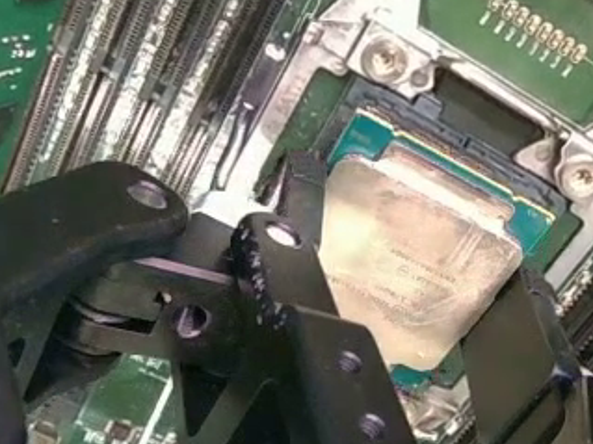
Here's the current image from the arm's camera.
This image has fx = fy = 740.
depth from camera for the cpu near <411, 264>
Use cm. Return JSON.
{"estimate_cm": 14.6}
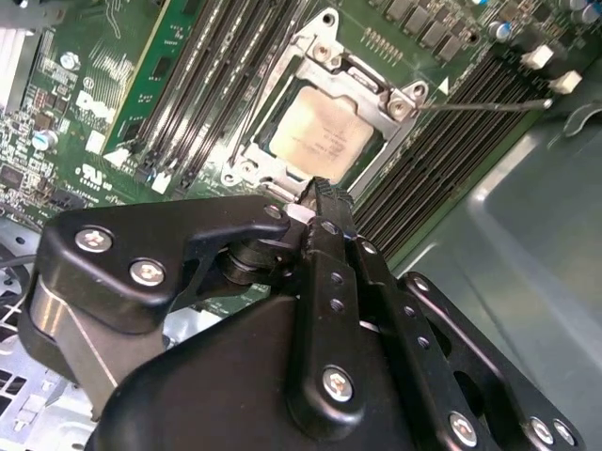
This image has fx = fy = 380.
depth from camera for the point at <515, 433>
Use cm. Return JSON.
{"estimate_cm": 8.0}
